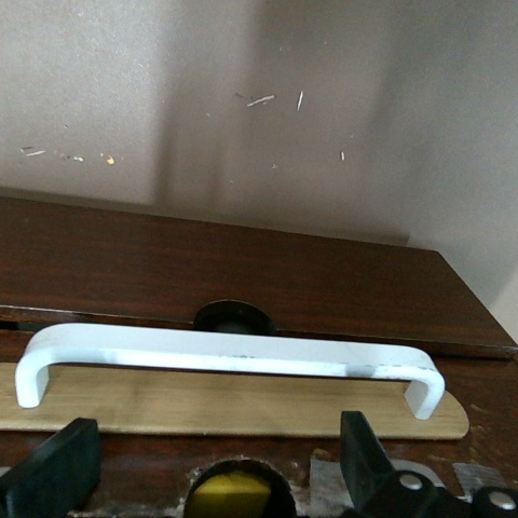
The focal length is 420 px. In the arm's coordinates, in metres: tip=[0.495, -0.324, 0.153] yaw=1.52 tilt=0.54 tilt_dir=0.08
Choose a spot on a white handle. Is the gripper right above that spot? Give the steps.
White handle: pixel (62, 342)
Going straight down, the gripper lands at: (217, 421)
Offset right in the image ≈ -0.047 m
Offset up in the image ≈ 0.047 m
Image right, in the arm's axes = (cos(yaw), sin(yaw)) = (cos(1.52), sin(1.52)) = (0.051, 0.999)
Image up, in the arm's axes = (-sin(yaw), cos(yaw)) = (-0.999, 0.051)
Move = offset right × image right + offset up × image up = -0.047 × (0.051, 0.999) + 0.047 × (-0.999, 0.051) = (-0.049, -0.045) m
New position = tip + move = (0.495, -0.324) + (-0.049, -0.045) = (0.446, -0.369) m
Distance to move = √((-0.049)² + (-0.045)²) = 0.067 m
Lined up (within 0.02 m)? 0.067 ≥ 0.02, so no
